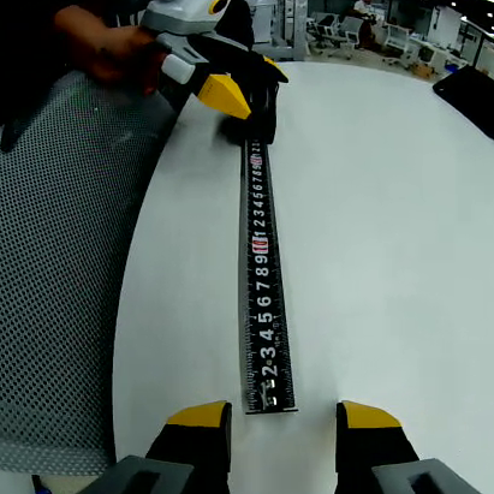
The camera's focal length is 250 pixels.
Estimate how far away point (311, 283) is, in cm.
16.3
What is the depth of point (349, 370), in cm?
13.6
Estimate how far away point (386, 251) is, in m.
0.177
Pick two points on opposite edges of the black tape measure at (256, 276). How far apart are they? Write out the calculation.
True size ≈ 2.4 cm
Edges: (242, 278), (280, 274)
Size in the image = √((280 − 242)² + (278 − 274)²) = 38 px
